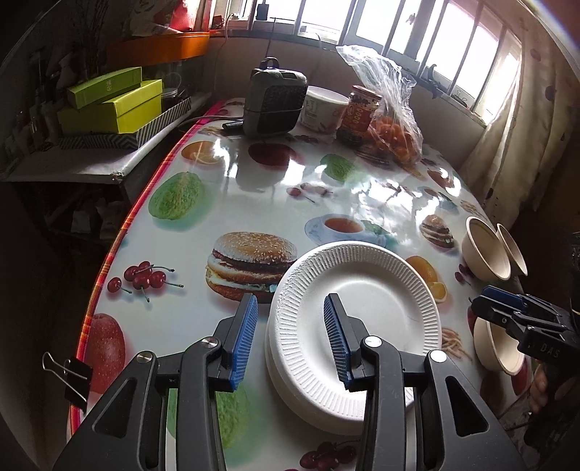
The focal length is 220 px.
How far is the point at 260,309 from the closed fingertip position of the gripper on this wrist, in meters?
0.076

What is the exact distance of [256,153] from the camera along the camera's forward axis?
350 mm

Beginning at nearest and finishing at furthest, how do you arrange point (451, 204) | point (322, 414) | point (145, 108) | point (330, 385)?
point (322, 414)
point (330, 385)
point (145, 108)
point (451, 204)

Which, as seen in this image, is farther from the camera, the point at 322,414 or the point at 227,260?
the point at 227,260

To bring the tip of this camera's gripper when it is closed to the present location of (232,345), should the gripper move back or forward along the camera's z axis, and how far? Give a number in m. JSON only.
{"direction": "back", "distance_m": 0.051}

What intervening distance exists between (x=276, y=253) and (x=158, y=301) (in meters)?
0.132

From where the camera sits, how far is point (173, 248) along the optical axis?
0.706 feet

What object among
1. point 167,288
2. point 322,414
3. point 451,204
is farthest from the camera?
point 451,204

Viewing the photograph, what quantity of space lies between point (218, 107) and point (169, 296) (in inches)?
19.43

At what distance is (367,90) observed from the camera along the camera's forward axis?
349 mm

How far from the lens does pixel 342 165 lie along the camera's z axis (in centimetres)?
38.2

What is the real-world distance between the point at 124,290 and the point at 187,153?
0.245 meters

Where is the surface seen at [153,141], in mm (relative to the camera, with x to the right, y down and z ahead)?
(-273, -205, 355)

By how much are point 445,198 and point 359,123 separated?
0.867 ft

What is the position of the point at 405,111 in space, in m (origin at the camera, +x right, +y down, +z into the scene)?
(0.295, -0.332, 0.435)

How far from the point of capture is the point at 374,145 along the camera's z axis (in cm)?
45.9

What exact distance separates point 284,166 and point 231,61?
49.8cm

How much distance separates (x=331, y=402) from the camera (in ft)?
0.445

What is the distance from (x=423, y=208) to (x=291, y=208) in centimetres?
26.2

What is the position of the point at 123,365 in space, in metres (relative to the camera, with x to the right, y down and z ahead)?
(-0.145, 0.108, 0.133)

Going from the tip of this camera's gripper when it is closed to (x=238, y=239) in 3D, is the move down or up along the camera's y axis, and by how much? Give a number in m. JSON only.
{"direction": "up", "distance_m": 0.038}

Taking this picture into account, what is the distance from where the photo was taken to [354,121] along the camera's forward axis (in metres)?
0.400

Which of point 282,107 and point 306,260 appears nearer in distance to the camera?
point 306,260

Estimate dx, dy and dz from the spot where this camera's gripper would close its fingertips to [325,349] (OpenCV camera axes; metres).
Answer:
(0.032, 0.056, 0.042)

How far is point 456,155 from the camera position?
664mm

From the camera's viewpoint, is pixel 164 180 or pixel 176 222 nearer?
pixel 176 222

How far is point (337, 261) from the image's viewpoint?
214mm
